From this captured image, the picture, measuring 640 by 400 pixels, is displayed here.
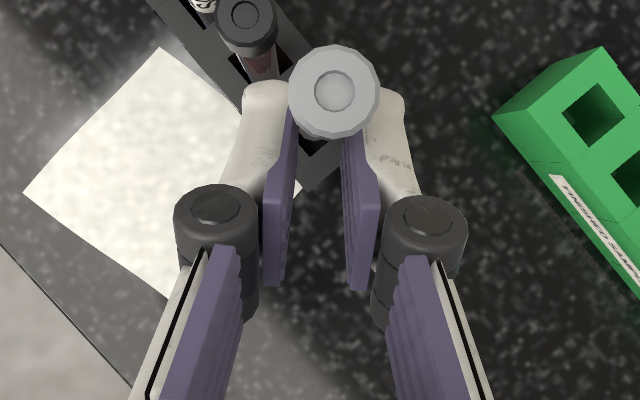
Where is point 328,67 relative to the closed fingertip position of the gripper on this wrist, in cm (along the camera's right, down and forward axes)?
(0.1, -1.3, -3.8)

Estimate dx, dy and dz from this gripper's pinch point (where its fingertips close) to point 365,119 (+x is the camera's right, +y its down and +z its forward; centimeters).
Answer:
(0.8, -0.5, -3.7)

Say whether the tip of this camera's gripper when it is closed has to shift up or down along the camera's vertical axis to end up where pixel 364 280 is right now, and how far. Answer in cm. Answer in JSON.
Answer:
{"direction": "down", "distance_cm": 2.6}

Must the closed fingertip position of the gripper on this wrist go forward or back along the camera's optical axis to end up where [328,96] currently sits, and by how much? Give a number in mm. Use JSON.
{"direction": "back", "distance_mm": 36}

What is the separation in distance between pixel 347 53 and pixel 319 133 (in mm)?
14

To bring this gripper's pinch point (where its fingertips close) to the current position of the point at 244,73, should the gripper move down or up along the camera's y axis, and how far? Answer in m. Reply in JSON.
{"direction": "up", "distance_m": 0.046}

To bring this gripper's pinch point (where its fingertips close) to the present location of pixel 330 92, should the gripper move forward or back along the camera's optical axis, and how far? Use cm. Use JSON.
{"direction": "back", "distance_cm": 3.6}

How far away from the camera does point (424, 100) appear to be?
26.2 centimetres

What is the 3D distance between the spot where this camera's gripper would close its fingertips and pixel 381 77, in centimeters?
13.5

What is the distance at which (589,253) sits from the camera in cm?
26.9

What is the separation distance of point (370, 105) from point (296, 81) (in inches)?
0.52

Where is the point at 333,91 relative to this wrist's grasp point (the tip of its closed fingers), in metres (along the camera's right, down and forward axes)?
(0.002, -0.009, -0.036)

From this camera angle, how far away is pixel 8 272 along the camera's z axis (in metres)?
1.169

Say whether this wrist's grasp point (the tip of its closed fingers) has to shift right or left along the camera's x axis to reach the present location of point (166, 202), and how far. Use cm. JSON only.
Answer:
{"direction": "left", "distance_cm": 6.9}

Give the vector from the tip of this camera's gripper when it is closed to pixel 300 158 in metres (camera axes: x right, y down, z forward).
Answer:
(-0.007, -0.006, 0.081)

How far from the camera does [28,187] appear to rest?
0.854 ft

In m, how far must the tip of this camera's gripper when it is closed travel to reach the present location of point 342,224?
0.132

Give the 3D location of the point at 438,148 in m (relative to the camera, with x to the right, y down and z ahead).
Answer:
(0.053, -0.023, 0.264)

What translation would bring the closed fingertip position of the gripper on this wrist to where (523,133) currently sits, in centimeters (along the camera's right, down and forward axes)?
(8.4, -1.8, 10.5)

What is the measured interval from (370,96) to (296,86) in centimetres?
1.3
